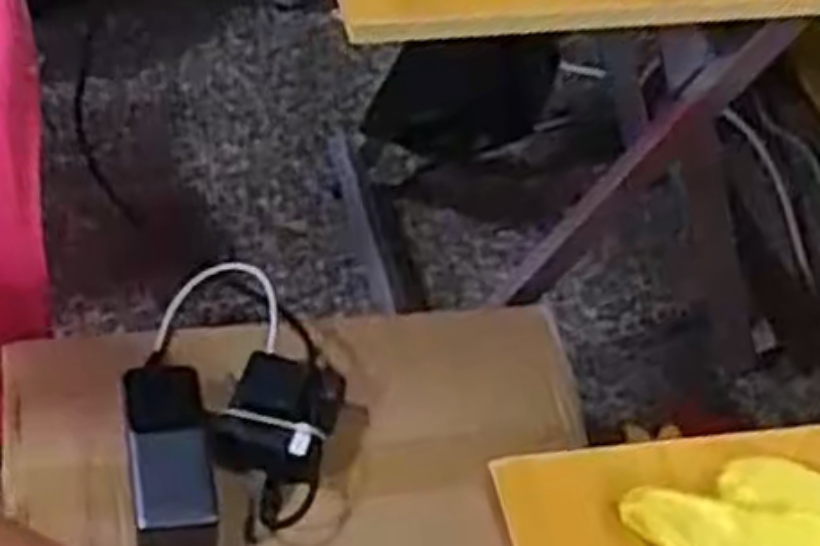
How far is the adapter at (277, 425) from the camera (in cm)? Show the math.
Endpoints: (313, 357), (271, 484)
Physical size ≈ 9.4 cm
Apparent size = √((313 − 271)² + (484 − 357)²) = 134 px
Focal length ≈ 1240 px
Depth = focal length × physical size ÷ apparent size = 1240 × 9.4 ÷ 134 = 87.0 cm
